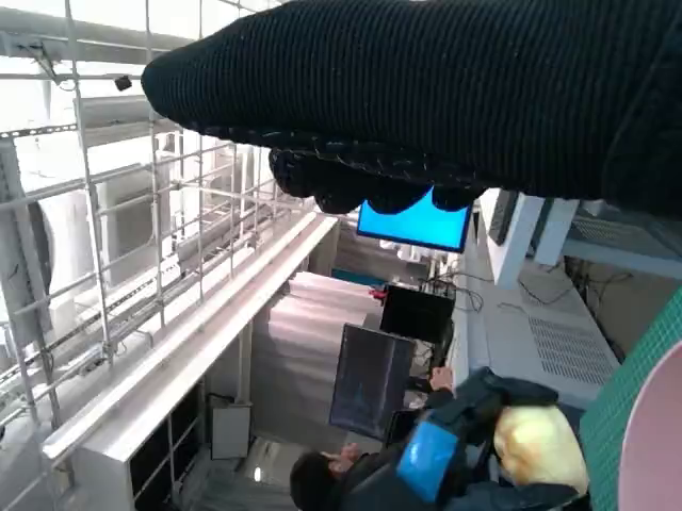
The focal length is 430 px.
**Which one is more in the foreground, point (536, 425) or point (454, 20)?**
point (454, 20)

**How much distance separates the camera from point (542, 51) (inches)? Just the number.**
2.7

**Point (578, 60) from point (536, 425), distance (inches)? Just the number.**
8.2

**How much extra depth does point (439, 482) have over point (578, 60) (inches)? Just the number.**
5.5

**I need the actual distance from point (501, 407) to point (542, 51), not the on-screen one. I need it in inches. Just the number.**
8.4

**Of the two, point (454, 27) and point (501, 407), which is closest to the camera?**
point (454, 27)

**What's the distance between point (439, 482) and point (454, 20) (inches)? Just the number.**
8.1

